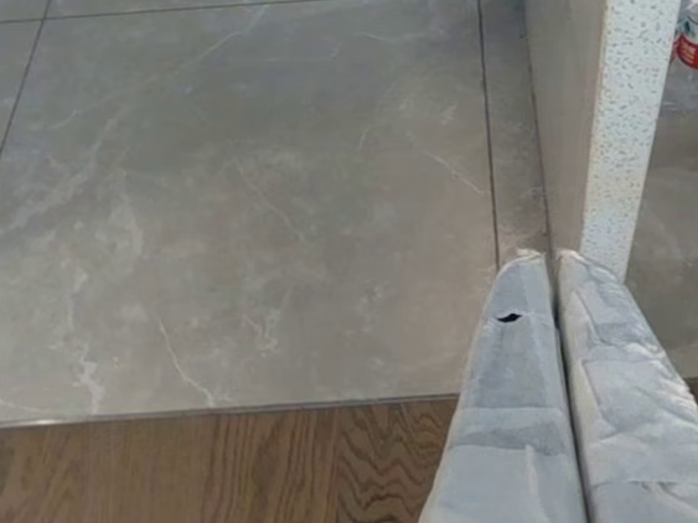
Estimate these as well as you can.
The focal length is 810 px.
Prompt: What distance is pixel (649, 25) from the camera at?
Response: Somewhere near 43.5 centimetres.

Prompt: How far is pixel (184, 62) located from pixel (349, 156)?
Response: Estimated: 29.0 centimetres.

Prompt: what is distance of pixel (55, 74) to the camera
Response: 115.9 centimetres, roughly.

